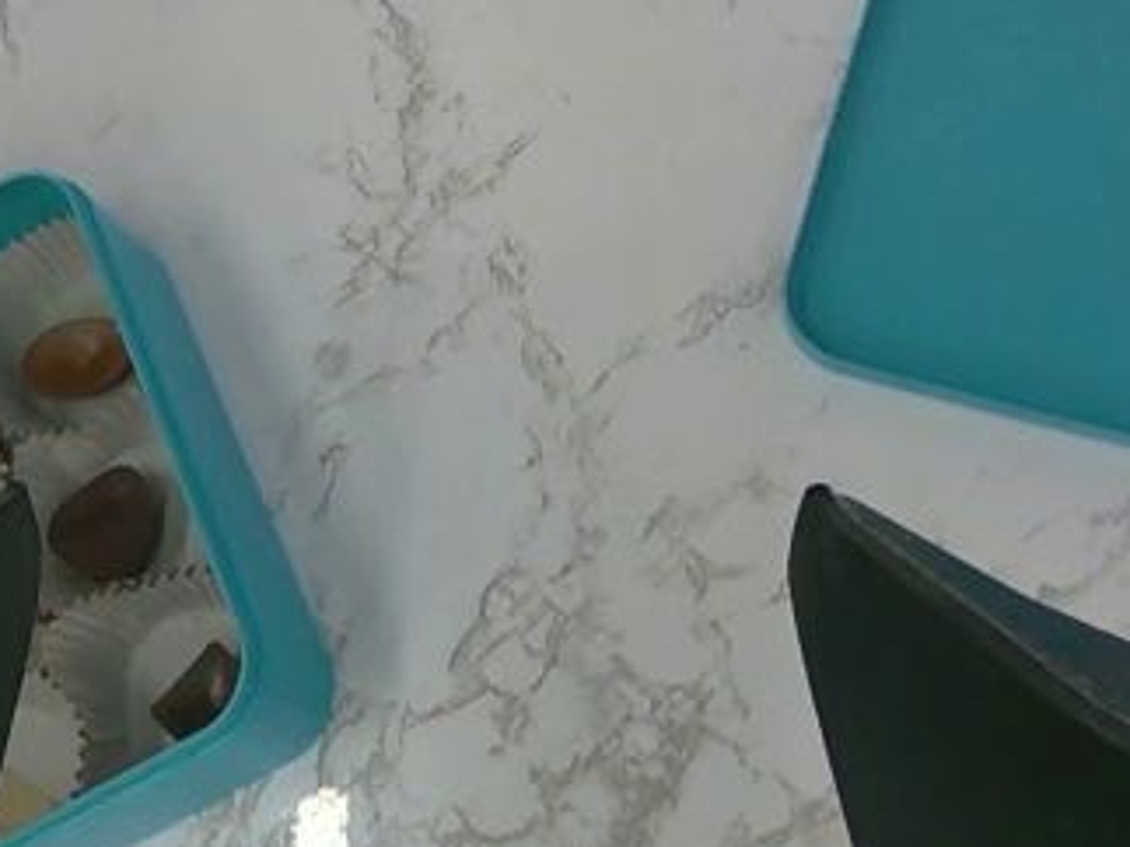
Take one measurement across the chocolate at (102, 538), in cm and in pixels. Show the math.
Real span: about 3.4 cm
Opposite edges: (73, 568), (154, 487)
Apparent span = sqrt((154 - 73)^2 + (568 - 487)^2) = 115 px
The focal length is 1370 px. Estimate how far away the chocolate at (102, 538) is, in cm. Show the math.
Depth = focal length * real span / apparent span = 1370 * 3.4 / 115 = 40.5 cm
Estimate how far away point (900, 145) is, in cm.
39.9
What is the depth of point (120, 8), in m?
0.50
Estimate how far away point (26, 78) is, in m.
0.50
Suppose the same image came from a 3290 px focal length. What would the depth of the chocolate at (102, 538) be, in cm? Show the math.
Depth = focal length * real span / apparent span = 3290 * 3.4 / 115 = 97.3 cm
